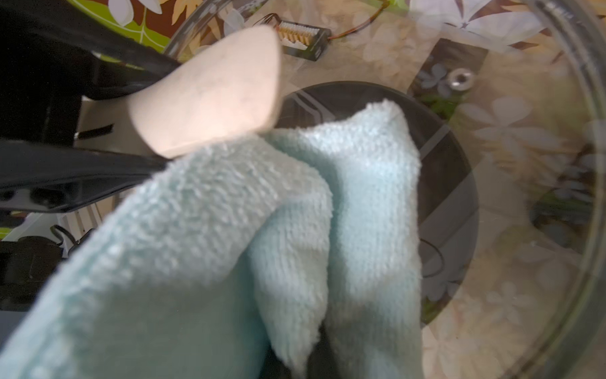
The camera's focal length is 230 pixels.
<question>How far apart are point [263, 68] and point [98, 173] in real space, point to point?
[A] 145 mm [B] 80 mm</question>
<answer>[B] 80 mm</answer>
<question>What's the distance to point [268, 93] from the camera position?
[A] 153 mm [B] 17 mm [C] 35 mm [D] 73 mm</question>
<answer>[D] 73 mm</answer>
<question>Find the distance between point [94, 70] and the camera.
[A] 121 mm [B] 264 mm</question>
<answer>[A] 121 mm</answer>
<question>Which is farther out, point [62, 195] or point [384, 249]?
[A] point [384, 249] [B] point [62, 195]</question>
<answer>[B] point [62, 195]</answer>
<question>Is point [155, 114] in front of point [263, 68], as seen from the camera?
[A] Yes [B] No</question>
<answer>[B] No</answer>
<question>depth from camera for point [98, 173]
[A] 91 mm [B] 43 mm</question>
<answer>[A] 91 mm</answer>
<question>Can you measure point [268, 93] to point [384, 249]?
[A] 60 mm [B] 130 mm</question>
<answer>[A] 60 mm</answer>
